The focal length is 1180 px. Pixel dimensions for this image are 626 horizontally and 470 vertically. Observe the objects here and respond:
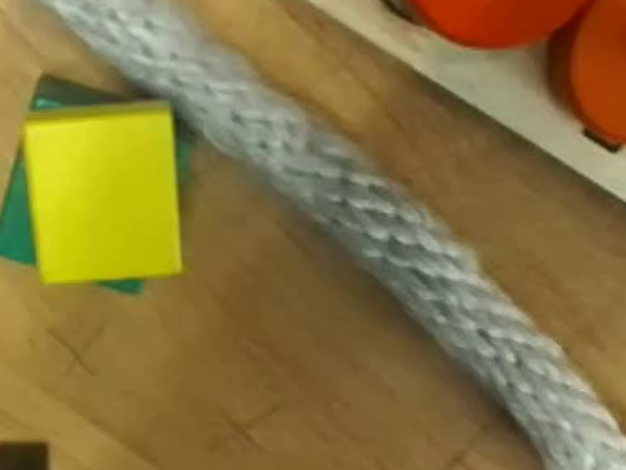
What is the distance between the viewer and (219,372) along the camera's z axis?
27.1 cm

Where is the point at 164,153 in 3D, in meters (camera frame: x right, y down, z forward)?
(-0.026, -0.014, 0.209)

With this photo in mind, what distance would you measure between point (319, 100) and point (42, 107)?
59 mm

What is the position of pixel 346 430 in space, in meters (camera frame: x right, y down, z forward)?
(0.008, 0.046, 0.280)

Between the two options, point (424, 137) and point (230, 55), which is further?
point (424, 137)

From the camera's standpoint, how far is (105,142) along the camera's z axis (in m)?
0.21

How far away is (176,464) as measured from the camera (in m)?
0.28

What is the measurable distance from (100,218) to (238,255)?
2.19 inches

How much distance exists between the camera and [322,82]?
25.1cm

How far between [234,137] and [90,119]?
0.134 ft

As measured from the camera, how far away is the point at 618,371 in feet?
0.92

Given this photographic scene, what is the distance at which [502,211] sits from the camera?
10.42 inches

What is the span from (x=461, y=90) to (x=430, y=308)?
0.04 metres

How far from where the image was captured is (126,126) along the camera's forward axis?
0.21 metres

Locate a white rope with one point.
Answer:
(240,90)

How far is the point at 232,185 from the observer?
0.26 m

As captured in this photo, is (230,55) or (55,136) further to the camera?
(230,55)

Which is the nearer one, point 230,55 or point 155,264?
point 155,264
